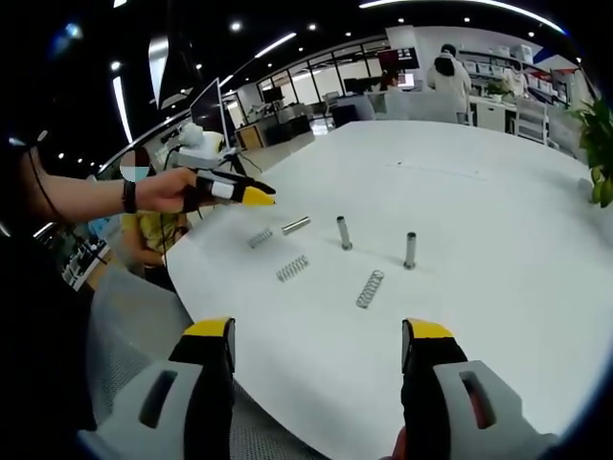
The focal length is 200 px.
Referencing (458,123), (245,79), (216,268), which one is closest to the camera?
(216,268)

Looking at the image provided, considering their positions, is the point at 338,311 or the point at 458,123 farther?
the point at 458,123

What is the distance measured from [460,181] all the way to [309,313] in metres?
0.42

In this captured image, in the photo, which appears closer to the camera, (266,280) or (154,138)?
(266,280)

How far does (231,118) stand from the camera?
15.255 ft

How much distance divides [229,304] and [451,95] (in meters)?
1.40

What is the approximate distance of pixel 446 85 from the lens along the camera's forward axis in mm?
1405

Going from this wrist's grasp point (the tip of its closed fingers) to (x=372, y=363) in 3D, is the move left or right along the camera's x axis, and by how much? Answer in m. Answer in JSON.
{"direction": "right", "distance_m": 0.056}

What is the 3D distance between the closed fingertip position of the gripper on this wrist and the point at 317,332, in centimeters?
11.6

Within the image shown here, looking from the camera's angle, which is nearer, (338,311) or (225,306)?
(338,311)

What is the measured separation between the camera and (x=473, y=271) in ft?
0.70

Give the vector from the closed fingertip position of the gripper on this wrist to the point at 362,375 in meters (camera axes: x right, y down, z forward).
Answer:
(0.045, 0.085, 0.046)

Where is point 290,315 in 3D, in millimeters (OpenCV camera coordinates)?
(-33, 108, 255)

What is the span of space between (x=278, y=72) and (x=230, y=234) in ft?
20.61

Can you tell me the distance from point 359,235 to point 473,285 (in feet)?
0.66

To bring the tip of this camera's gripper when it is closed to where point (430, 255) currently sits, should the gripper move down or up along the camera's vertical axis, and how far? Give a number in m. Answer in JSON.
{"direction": "up", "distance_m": 0.032}

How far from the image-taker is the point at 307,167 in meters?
0.65

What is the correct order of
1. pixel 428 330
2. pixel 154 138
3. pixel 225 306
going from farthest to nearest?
pixel 154 138 > pixel 225 306 > pixel 428 330

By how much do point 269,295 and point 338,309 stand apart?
0.355 ft

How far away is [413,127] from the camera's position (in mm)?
756

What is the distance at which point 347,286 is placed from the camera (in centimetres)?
26.7

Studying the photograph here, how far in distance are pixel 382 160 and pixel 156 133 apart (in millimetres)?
6438

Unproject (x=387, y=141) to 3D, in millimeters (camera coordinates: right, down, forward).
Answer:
(269, -349, 671)

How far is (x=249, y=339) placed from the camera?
9.38 inches

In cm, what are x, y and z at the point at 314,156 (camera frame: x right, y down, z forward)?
(-0.4, -29.1, 72.0)

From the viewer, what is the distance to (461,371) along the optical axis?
47 millimetres

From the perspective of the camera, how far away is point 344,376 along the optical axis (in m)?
0.18
